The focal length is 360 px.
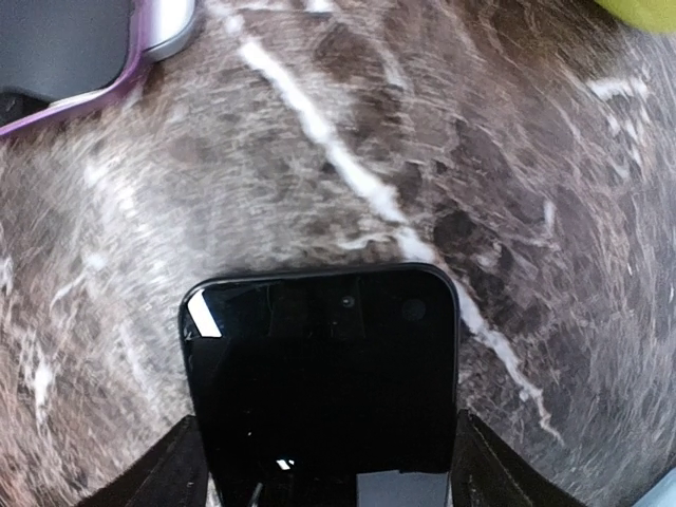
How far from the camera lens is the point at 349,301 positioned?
0.301 ft

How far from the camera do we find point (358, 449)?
0.096 m

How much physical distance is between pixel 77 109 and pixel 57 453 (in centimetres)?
11.9

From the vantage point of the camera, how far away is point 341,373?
9.3cm

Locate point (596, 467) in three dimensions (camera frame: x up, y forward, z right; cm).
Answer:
(-9.2, 10.8, 11.6)

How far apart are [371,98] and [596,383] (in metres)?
0.127

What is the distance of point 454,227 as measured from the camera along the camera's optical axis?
96 mm

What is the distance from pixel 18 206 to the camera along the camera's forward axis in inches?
3.42

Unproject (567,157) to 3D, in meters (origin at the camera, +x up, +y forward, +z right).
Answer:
(0.031, 0.096, 0.077)

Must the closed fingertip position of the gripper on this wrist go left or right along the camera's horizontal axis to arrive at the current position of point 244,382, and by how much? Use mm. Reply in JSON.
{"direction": "left", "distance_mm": 23}

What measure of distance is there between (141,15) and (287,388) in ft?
0.358

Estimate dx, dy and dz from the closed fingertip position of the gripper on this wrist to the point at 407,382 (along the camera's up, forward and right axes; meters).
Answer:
(0.016, 0.001, 0.021)

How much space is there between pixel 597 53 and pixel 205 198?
0.145 m

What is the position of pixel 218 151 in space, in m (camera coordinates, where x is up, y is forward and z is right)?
(0.027, 0.090, -0.029)

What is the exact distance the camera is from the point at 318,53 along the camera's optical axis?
0.090 meters

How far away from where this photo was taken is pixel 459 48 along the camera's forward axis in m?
0.092

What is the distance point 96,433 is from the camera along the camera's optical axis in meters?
0.094

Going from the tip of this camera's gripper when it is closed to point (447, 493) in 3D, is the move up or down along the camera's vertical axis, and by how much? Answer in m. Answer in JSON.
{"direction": "down", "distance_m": 0.029}

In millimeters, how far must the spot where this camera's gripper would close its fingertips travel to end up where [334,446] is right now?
4

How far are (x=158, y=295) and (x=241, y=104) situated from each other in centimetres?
5.7

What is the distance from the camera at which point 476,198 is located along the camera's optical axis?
0.095 m

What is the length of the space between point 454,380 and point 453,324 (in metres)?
0.017
